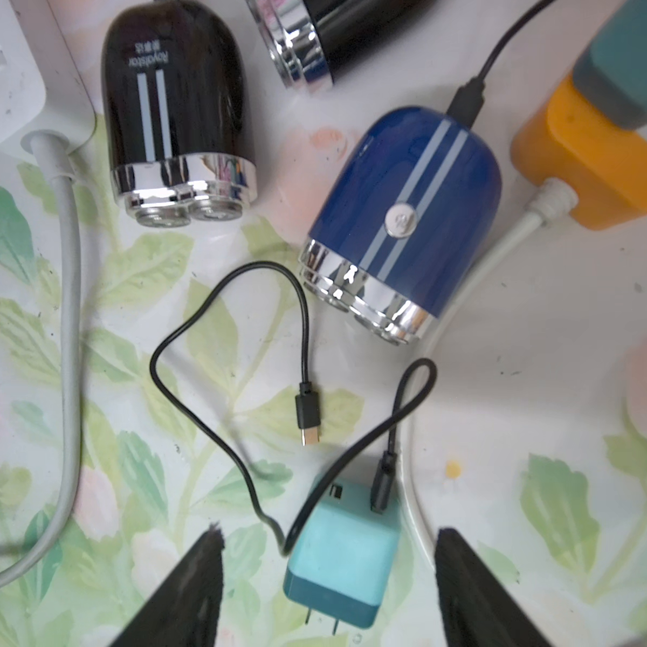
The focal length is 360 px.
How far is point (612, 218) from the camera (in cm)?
12.3
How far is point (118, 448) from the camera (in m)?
0.188
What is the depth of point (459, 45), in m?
0.138
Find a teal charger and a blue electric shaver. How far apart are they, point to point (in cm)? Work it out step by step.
Teal charger: pixel (340, 562), depth ≈ 14.5 cm
Blue electric shaver: pixel (401, 225), depth ≈ 11.9 cm
Gap in the image plane ≈ 11.9 cm
Depth gap = 14.5 − 11.9 = 2.6 cm
Total distance = √(gap in the image plane² + depth gap²) = √(11.9² + 2.6²) = 12.2 cm
